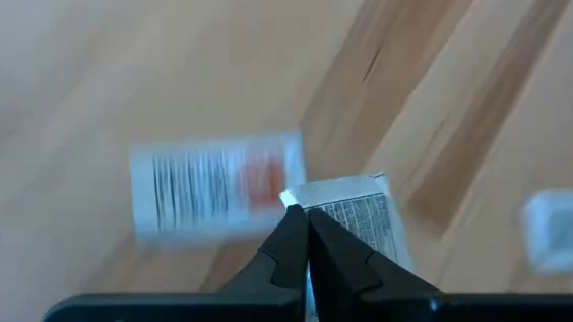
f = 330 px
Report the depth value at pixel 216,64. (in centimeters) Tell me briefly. Looks like 13.5 cm.
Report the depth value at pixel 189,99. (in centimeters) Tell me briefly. Looks like 12.9 cm.
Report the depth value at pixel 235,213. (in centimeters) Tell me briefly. Looks like 12.1 cm.
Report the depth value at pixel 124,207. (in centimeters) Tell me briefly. Looks like 11.4 cm.
